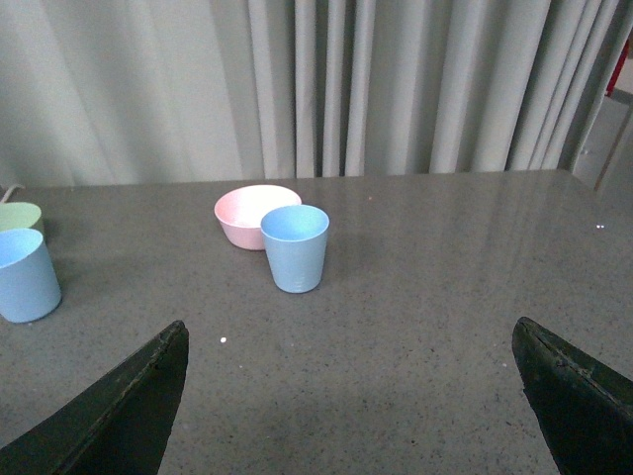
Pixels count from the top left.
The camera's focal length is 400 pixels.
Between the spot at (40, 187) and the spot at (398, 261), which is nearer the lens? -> the spot at (398, 261)
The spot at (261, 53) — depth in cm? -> around 57 cm
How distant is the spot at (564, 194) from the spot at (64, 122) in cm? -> around 84 cm
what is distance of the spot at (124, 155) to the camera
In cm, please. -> around 69 cm
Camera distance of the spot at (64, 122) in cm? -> around 65 cm
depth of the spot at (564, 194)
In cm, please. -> around 65 cm
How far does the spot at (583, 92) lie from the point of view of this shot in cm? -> around 63 cm
